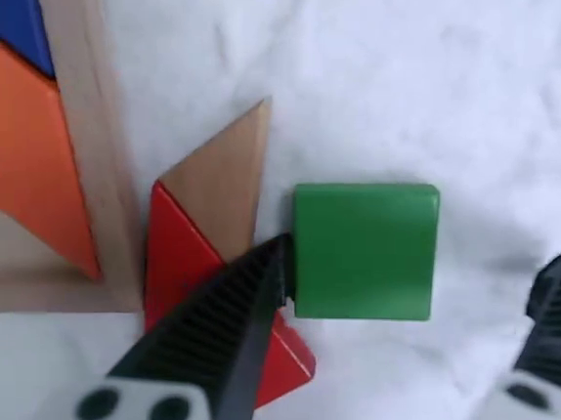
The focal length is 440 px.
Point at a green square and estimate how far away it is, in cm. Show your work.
Pixel: (363, 250)
Opposite edges: (294, 252), (435, 252)
Size in pixels = 435 - 294 = 141 px
Actual size ~ 3.3 cm
Distance = focal length * actual size / size in pixels = 440 * 3.3 / 141 = 10.3 cm
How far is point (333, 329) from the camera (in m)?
0.125
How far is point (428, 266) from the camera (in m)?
0.104
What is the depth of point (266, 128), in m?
0.107
